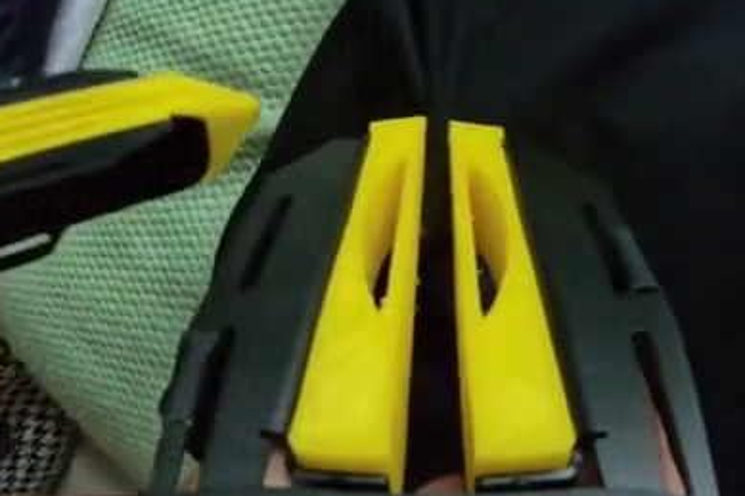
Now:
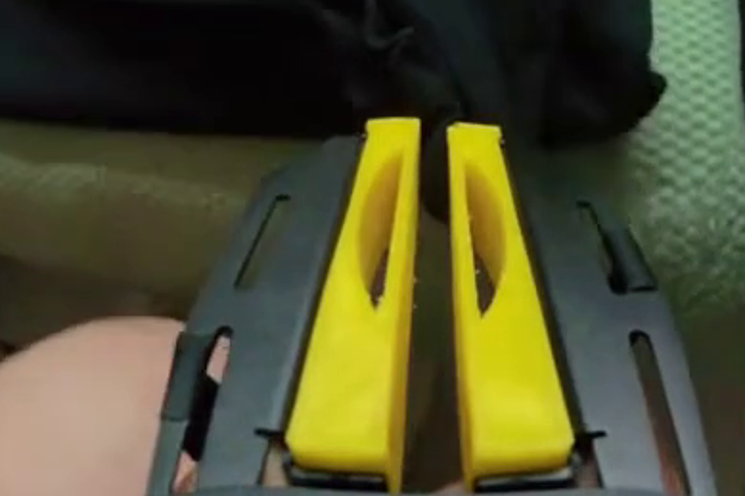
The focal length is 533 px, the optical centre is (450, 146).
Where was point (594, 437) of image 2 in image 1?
on the gripper
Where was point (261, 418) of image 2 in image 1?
on the gripper
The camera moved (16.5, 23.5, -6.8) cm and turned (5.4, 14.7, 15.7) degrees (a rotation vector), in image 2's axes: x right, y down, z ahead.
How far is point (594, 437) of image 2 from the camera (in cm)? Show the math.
Same point in image 1: it moves with the camera, so can't triangulate
Depth by eye ~ 6.1 cm
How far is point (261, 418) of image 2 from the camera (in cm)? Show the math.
Same point in image 1: it moves with the camera, so can't triangulate
Depth by eye ~ 6.1 cm
